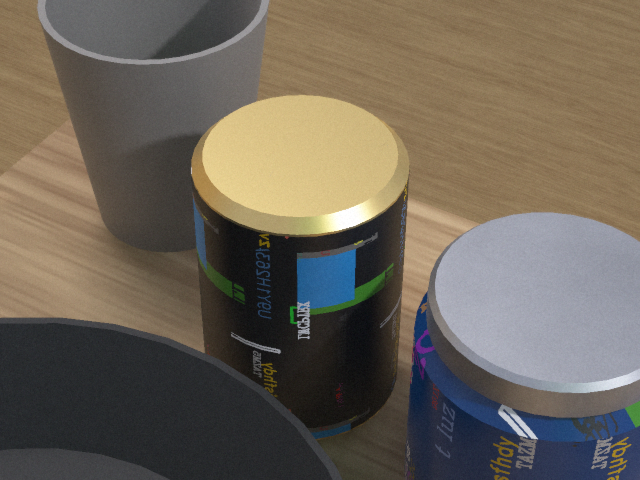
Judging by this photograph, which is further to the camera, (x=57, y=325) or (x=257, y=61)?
(x=257, y=61)

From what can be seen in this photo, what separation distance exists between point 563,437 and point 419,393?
0.05m

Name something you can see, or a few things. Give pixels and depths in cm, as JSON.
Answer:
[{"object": "can", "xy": [304, 254], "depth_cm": 44.1}]

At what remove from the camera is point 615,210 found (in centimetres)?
158.3

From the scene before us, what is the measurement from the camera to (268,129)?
0.47 metres

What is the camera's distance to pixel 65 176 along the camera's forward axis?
0.62 meters

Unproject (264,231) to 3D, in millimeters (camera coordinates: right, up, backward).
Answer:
(-18, 3, -437)

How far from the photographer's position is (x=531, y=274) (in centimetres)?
43.4

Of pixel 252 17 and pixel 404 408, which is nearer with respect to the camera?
pixel 404 408

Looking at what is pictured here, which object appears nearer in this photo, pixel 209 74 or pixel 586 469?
pixel 586 469

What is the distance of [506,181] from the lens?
1.62 m

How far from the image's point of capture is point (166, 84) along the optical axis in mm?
513

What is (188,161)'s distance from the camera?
54.6 centimetres

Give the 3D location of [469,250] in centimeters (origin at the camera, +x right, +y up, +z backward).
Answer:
(4.8, -0.3, -44.2)

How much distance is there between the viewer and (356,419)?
505mm

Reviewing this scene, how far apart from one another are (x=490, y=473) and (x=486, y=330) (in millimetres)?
47

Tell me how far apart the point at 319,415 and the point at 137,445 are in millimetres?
67

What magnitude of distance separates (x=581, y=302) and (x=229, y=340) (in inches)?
5.02
